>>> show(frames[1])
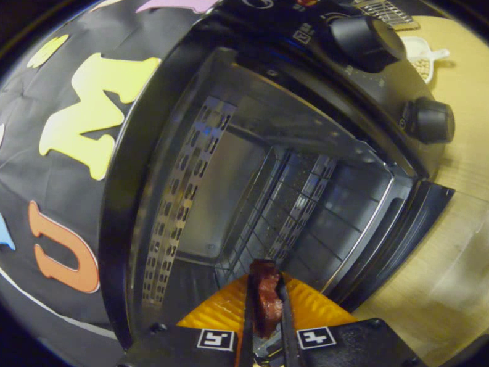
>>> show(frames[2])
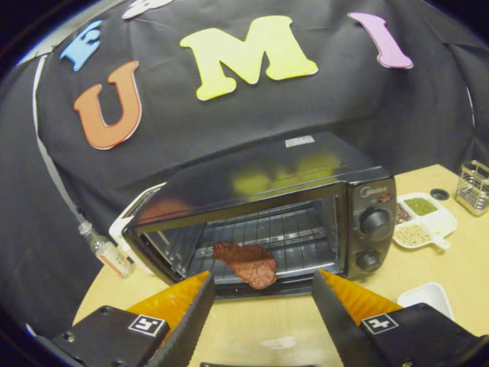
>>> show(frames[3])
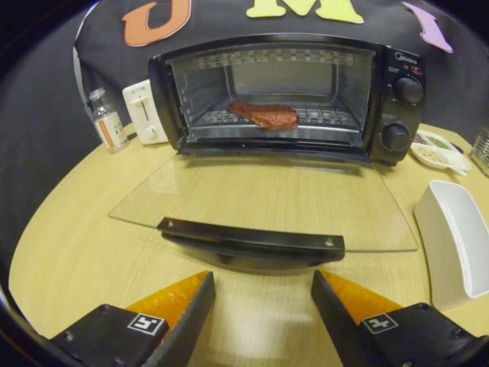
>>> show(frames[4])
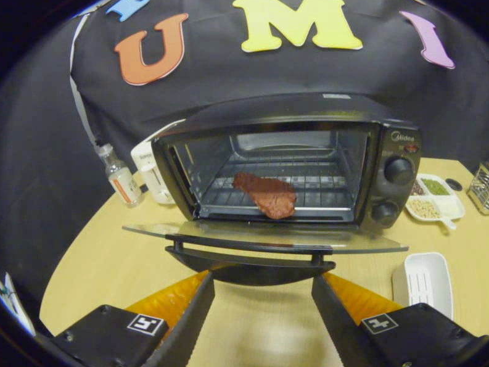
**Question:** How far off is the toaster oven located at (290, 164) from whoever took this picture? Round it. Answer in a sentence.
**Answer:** Measured from the camera, the toaster oven located at (290, 164) is 40 centimeters away.

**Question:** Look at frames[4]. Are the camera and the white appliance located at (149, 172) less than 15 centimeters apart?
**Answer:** nope

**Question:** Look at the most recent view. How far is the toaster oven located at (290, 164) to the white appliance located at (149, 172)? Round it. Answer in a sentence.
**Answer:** The estimated distance from the white appliance located at (149, 172) to the toaster oven located at (290, 164) is 29 centimeters.

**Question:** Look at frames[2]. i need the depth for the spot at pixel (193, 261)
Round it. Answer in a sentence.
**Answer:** Measured from the camera, the spot at pixel (193, 261) is 31 centimeters away.

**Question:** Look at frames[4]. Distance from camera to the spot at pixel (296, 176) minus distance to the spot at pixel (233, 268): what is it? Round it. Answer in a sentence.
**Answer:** Along the optical axis, the spot at pixel (296, 176) is offset behind the spot at pixel (233, 268) by 22 centimeters.

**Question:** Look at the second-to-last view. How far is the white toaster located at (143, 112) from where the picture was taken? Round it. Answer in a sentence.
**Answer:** In camera coordinates, the white toaster located at (143, 112) has a depth of 33 centimeters.

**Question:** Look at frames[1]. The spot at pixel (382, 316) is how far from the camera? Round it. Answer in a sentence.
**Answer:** Looking through the camera, the spot at pixel (382, 316) is about 9 centimeters away.

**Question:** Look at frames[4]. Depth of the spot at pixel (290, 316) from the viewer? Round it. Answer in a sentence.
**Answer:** From the look of it, the spot at pixel (290, 316) is 18 centimeters from the camera.

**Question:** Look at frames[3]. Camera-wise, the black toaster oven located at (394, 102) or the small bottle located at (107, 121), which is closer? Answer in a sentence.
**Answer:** Of the small bottle located at (107, 121) and the black toaster oven located at (394, 102), the one nearer the lens is the black toaster oven.

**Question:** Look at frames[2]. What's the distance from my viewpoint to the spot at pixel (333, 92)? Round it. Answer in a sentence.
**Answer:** The spot at pixel (333, 92) appears at a camera distance of 47 centimeters.

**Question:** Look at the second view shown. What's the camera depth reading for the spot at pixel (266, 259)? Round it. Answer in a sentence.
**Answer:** The range from the camera to the spot at pixel (266, 259) is 25 centimeters.

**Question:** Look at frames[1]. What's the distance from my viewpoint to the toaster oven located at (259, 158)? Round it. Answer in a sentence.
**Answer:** The camera is separated from the toaster oven located at (259, 158) by 29 centimeters.

